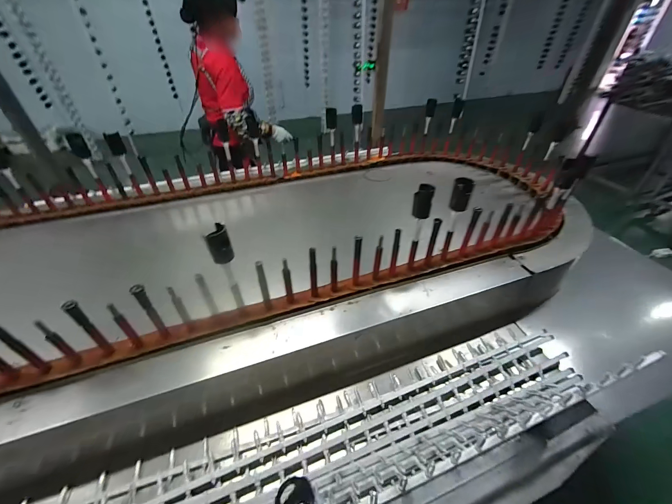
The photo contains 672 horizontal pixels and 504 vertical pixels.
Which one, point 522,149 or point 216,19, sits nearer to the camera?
point 522,149

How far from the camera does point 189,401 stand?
2.225 ft

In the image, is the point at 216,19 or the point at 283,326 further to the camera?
the point at 216,19

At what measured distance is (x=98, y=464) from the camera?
63.0 centimetres

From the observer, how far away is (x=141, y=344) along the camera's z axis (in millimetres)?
592

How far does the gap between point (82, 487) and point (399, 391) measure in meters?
0.674

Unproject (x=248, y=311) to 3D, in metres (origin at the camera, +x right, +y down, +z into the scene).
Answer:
(-0.192, 0.131, 0.650)

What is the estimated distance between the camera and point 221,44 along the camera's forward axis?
156.5 centimetres

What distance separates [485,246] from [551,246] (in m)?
0.224

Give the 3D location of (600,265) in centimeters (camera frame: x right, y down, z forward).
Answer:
(99.9, 5.2, 111.4)

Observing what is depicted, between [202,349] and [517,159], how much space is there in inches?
51.45

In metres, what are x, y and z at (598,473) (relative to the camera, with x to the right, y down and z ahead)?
(1.243, 1.049, 1.399)

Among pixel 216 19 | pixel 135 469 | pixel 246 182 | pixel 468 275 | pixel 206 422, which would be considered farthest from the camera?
pixel 216 19

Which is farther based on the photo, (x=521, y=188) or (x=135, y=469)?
(x=521, y=188)

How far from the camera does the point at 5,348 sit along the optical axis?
1.703 feet

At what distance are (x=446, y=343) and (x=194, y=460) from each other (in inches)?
25.72

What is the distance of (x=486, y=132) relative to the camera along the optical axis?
4.067 feet

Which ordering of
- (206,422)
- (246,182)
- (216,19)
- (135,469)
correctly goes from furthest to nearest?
(216,19)
(246,182)
(206,422)
(135,469)

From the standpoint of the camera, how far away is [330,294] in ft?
2.279

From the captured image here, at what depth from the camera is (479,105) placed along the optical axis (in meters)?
1.201

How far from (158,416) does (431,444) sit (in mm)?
600

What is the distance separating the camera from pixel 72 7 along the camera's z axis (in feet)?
6.151

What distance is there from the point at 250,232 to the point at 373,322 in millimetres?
771
